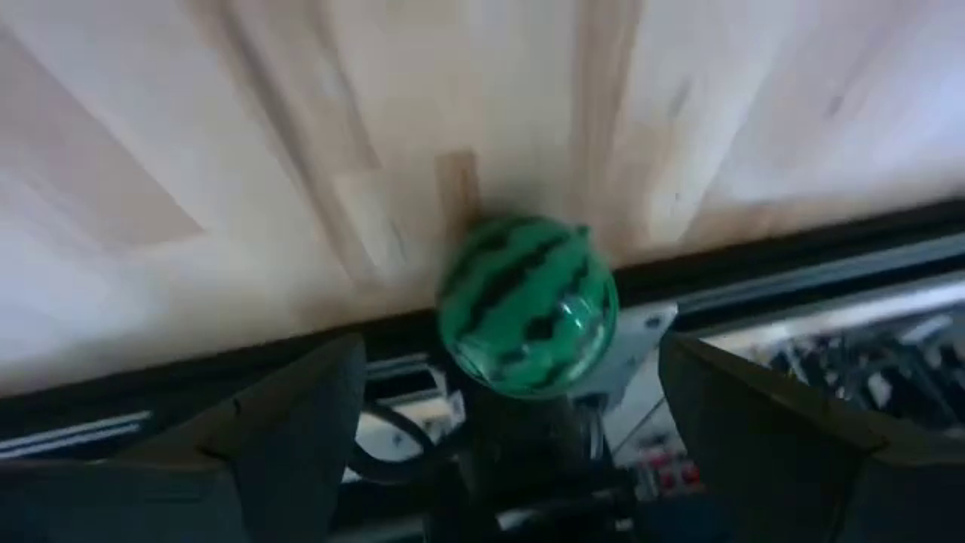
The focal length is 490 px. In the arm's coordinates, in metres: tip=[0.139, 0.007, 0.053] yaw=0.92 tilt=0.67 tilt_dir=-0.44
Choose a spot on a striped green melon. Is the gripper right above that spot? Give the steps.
Striped green melon: pixel (526, 306)
Spot straight below the gripper: (478, 142)
Error right in the image: about 0.007 m
Error up in the image: about -0.026 m
Image right, in the arm's axes = (cos(yaw), sin(yaw)) = (cos(0.92), sin(0.92)) = (0.606, 0.796)
Image up, in the arm's axes = (-sin(yaw), cos(yaw)) = (-0.796, 0.606)
Move = error right * image right + error up * image up = 0.007 * (0.606, 0.796) + (-0.026) * (-0.796, 0.606) = (0.025, -0.010) m
Target = tip + move = (0.139, 0.007) + (0.025, -0.010) = (0.164, -0.003) m
Distance to move = sqrt(0.025^2 + (-0.010)^2) = 0.027 m
Lined up (within 0.02 m)? 0.027 >= 0.02, so no
